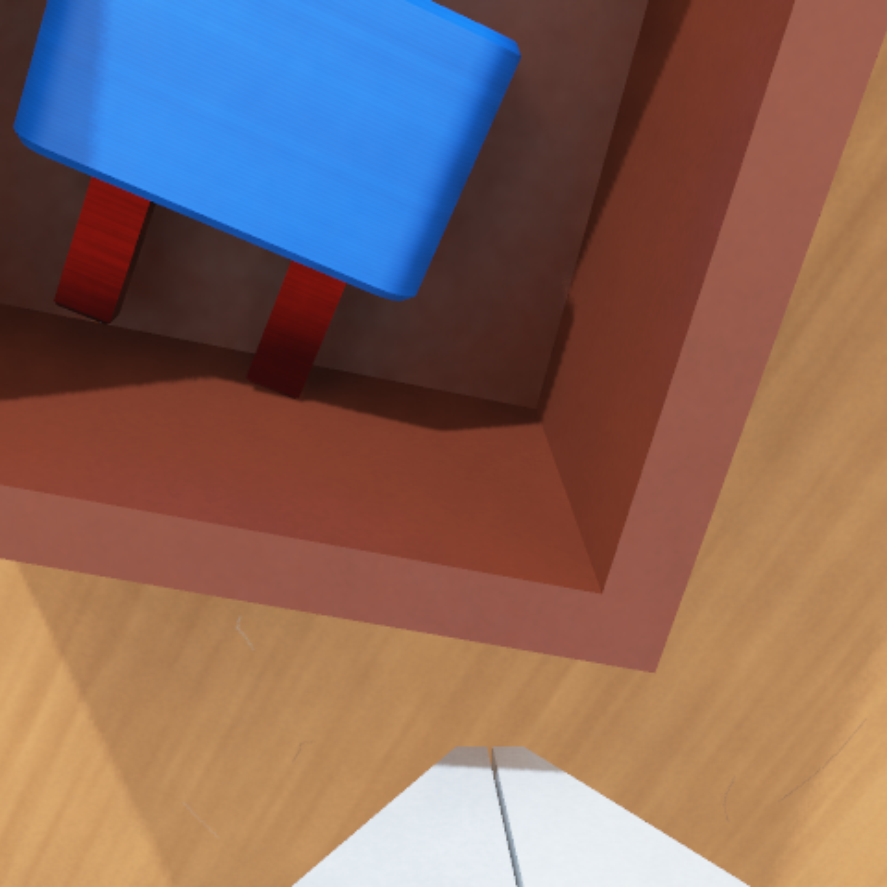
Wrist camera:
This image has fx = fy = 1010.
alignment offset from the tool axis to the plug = Left: 22 mm and up: 72 mm.
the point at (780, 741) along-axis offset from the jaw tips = 31 mm.
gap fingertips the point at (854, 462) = 66 mm.
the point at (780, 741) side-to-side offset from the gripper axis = Right: 47 mm.
